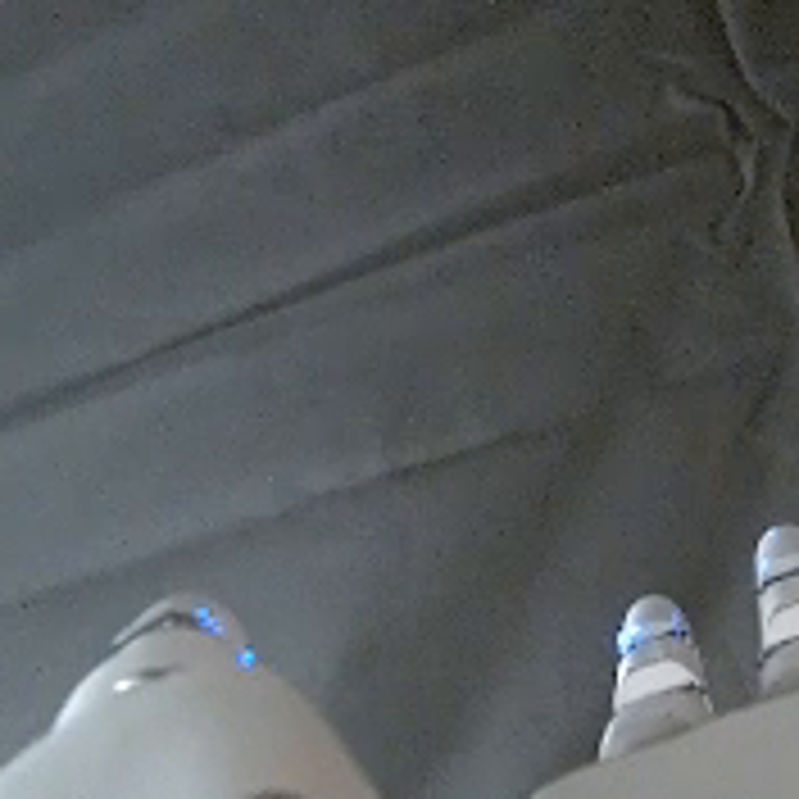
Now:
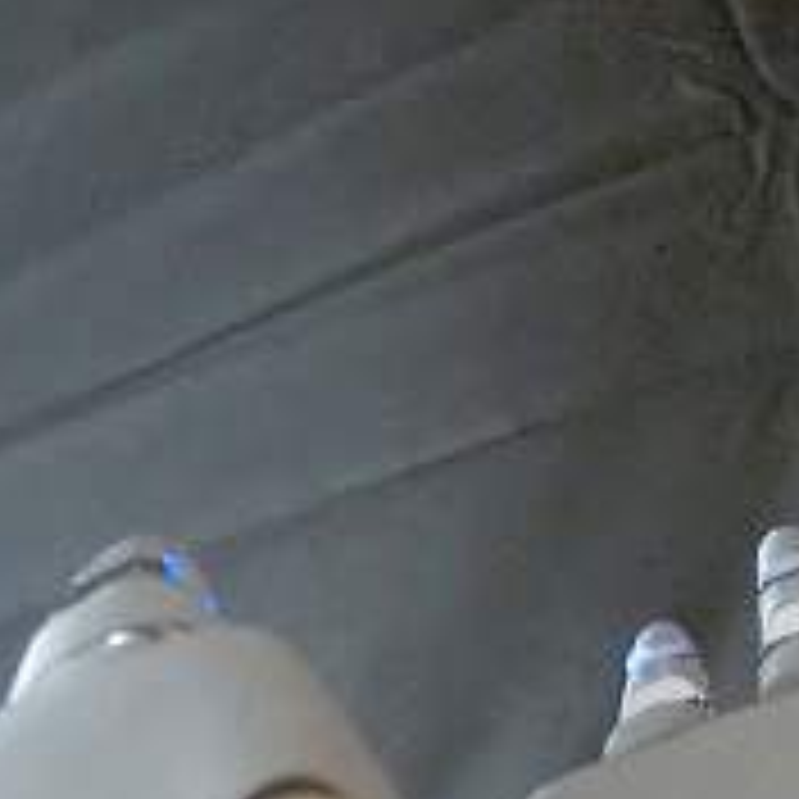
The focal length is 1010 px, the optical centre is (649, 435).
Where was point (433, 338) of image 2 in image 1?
[420, 341]
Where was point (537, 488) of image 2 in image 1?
[521, 493]
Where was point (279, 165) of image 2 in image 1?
[267, 163]
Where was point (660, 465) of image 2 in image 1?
[643, 474]
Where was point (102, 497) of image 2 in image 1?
[84, 490]
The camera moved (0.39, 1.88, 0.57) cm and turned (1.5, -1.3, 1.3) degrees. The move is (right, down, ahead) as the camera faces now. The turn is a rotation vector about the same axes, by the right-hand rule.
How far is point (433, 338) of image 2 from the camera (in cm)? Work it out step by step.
Same point in image 1: (420, 341)
Lens distortion: small
Without the rotation = (420, 341) rotated by (-1.5, 1.3, -1.3) degrees = (443, 373)
Shift in y = 373 − 338 = 35 px
Pixels from centre = 373 − 435 = -62 px
Depth = (focal length × move down − pixels from centre × move ahead) / shift = (1010 × 1.88 − (-62) × 0.57) / 35 = (1898.8 − (-35.34)) / 35 = 1934.14 / 35 = 55.3 cm
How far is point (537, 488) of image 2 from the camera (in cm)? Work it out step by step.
Same point in image 1: (521, 493)
Lens distortion: small
Without the rotation = (521, 493) rotated by (-1.5, 1.3, -1.3) degrees = (546, 522)
Shift in y = 522 − 488 = 34 px
Pixels from centre = 522 − 435 = 87 px
Depth = (focal length × move down − pixels from centre × move ahead) / shift = (1010 × 1.88 − 87 × 0.57) / 34 = (1898.8 − 49.59) / 34 = 1849.21 / 34 = 54.4 cm
